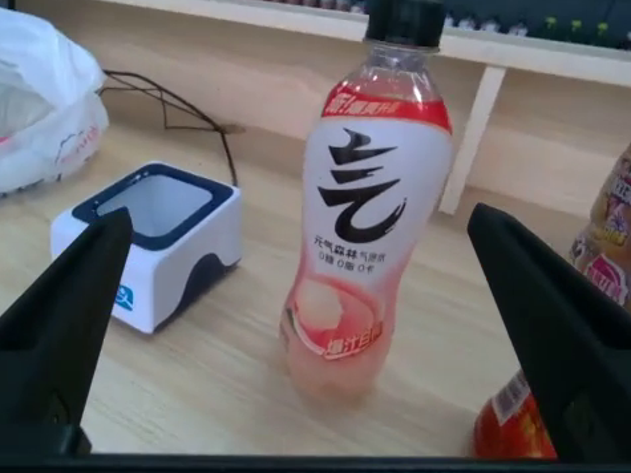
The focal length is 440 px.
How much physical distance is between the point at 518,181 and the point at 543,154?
4.0cm

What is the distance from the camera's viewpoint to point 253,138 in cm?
64.0

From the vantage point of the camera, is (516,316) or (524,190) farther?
(524,190)

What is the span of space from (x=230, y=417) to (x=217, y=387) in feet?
0.07

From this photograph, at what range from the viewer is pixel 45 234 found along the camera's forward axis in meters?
0.36

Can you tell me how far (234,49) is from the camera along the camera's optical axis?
63.9 cm

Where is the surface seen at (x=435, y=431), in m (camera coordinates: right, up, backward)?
(0.067, -0.111, -0.257)

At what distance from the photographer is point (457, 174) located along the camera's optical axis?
487mm

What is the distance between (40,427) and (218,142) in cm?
57.9

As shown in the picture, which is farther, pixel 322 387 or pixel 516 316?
pixel 322 387

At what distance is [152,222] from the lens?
29.0 centimetres

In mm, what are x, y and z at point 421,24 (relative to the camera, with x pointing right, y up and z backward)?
(39, 80, -168)

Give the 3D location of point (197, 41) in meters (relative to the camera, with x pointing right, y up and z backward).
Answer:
(-0.182, 0.300, -0.658)

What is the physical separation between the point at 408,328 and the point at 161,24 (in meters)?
0.61

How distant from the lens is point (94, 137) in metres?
0.46

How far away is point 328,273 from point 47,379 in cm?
15.4

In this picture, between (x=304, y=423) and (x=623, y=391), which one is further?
(x=304, y=423)

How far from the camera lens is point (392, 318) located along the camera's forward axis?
244 millimetres

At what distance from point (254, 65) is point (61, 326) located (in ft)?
2.05

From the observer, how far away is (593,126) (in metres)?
0.49

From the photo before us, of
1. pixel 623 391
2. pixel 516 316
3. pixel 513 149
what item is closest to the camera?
pixel 623 391

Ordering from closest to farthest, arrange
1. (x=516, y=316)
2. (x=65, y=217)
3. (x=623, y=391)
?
(x=623, y=391) < (x=516, y=316) < (x=65, y=217)

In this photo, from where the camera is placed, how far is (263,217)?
442 millimetres
